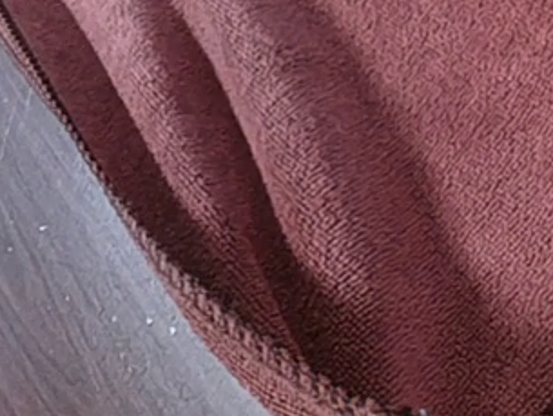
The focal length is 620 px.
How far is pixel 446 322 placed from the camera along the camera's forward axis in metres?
0.13

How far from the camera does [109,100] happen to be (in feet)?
0.68

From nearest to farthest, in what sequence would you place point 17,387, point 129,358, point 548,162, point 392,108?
point 548,162 < point 392,108 < point 129,358 < point 17,387

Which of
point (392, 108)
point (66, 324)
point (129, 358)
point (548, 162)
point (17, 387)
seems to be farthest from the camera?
point (17, 387)

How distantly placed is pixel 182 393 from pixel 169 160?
0.07 metres

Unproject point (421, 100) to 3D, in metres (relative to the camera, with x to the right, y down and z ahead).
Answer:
(0.035, -0.026, 0.143)

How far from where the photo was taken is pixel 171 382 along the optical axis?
197 mm

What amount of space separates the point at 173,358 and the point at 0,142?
152 millimetres

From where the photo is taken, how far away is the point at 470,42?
0.446ft

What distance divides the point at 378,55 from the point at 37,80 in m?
0.15

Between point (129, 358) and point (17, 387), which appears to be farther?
point (17, 387)

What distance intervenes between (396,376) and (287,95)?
0.244ft

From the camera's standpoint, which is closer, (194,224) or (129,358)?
(194,224)

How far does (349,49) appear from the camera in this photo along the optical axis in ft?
0.51

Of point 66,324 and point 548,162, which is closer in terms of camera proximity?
point 548,162

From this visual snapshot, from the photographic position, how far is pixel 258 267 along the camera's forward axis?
16.0 cm

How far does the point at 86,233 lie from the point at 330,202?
120mm

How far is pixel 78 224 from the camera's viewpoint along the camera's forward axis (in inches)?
9.17

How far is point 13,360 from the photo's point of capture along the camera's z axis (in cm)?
26.4

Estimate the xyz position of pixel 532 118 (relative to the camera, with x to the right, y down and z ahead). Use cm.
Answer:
(5.6, -1.9, 12.5)

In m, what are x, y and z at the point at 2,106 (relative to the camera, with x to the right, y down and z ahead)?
(-0.137, -0.046, 0.282)

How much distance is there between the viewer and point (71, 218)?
23.6 cm
